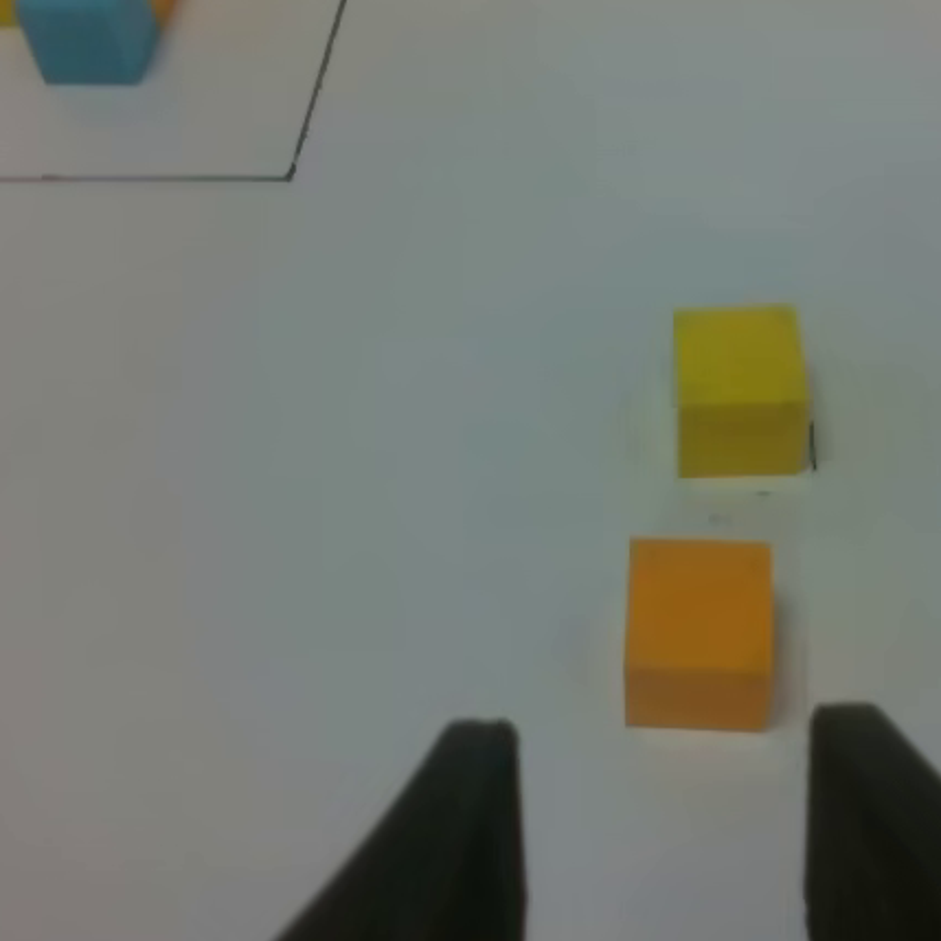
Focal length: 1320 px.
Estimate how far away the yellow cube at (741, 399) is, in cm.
42.9
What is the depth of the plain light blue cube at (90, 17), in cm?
53.2
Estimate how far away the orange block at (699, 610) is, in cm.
37.4
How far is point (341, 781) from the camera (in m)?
0.373
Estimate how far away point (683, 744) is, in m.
0.378
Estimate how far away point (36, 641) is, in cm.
40.2
